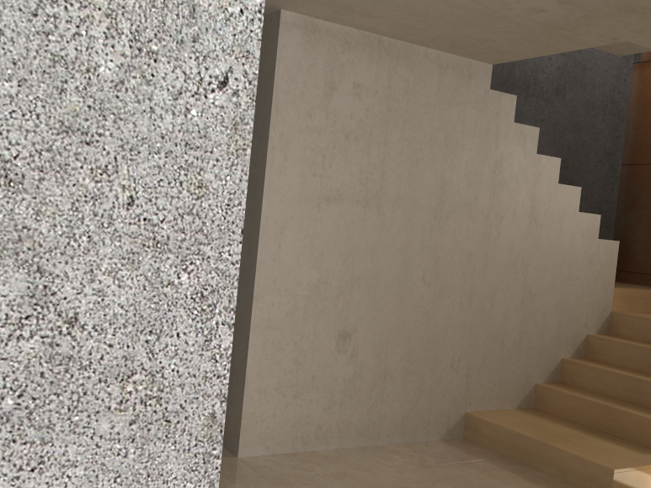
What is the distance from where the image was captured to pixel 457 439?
16.5 ft

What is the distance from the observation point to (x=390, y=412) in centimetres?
473

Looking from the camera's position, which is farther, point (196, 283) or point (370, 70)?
point (370, 70)

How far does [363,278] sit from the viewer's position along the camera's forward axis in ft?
14.9

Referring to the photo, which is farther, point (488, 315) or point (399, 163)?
point (488, 315)

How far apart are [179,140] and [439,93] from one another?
14.5 feet

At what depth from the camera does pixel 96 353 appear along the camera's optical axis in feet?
1.52

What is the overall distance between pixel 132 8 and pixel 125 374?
23cm

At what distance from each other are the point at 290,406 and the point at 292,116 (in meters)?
1.66

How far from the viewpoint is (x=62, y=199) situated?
0.45m

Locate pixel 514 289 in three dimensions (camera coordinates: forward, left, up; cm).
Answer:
(523, -131, -32)

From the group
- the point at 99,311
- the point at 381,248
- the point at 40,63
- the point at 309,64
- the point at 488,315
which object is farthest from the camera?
the point at 488,315

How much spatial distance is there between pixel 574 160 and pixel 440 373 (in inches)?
108

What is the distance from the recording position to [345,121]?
437 centimetres

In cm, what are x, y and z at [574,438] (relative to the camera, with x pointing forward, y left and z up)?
(468, -154, -121)

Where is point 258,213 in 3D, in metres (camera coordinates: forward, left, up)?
(4.16, 0.38, 0.17)

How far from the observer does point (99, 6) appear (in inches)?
17.7

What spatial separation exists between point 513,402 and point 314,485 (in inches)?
79.1

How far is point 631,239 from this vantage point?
6857 millimetres

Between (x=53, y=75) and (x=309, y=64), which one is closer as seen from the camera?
(x=53, y=75)

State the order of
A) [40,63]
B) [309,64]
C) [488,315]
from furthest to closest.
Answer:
1. [488,315]
2. [309,64]
3. [40,63]

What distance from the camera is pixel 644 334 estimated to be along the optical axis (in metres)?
5.57

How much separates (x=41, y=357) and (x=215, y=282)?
12 centimetres
